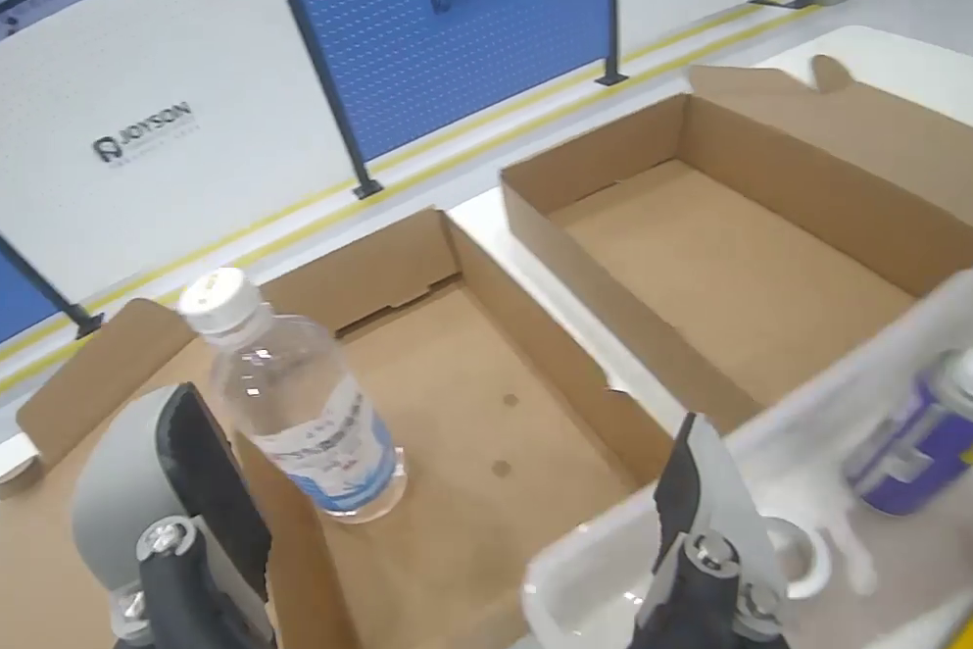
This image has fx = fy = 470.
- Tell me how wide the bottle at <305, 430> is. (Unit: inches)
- 2.5 in.
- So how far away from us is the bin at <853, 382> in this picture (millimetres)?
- 210 mm.
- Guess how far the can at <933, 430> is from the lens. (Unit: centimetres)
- 19.6 cm.
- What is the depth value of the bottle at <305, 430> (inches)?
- 9.2 in.
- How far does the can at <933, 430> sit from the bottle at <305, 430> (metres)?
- 0.291 m.
